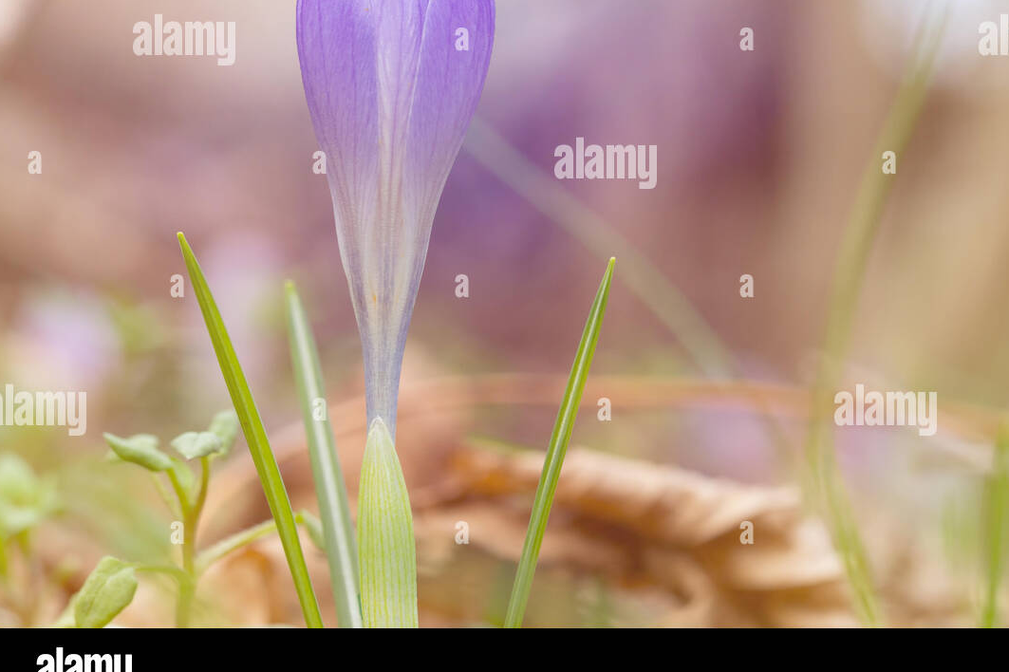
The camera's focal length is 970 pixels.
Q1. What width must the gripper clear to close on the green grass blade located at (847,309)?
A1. Maybe 3 mm.

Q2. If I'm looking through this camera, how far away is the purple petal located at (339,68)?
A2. Looks like 103 mm.

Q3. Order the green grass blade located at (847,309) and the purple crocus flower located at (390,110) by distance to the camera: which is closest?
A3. Going with the purple crocus flower.

